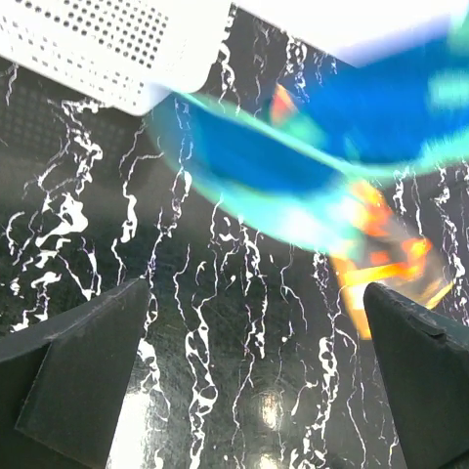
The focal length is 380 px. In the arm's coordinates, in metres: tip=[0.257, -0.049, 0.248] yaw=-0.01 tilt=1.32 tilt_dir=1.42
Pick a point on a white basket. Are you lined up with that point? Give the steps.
White basket: at (143, 49)
Where the gripper would land, going straight down: (123, 353)
Error right in the image ~ -0.035 m (measured parallel to the ground, though from here the point appears right of the landing spot)
Error up in the image ~ 0.351 m
Image right, in the arm's axes = (cos(yaw), sin(yaw)) = (cos(-0.01), sin(-0.01)) = (1.000, -0.010)
Image up, in the arm's axes = (-sin(yaw), cos(yaw)) = (0.010, 1.000)
Move = error right * image right + error up * image up = -0.035 * (1.000, -0.010) + 0.351 * (0.010, 1.000) = (-0.031, 0.351) m
Target = tip + move = (0.257, -0.049) + (-0.031, 0.351) = (0.226, 0.302) m
Length of the move = sqrt((-0.031)**2 + 0.351**2) = 0.352 m
Lined up (within 0.02 m)? 0.352 >= 0.02, so no
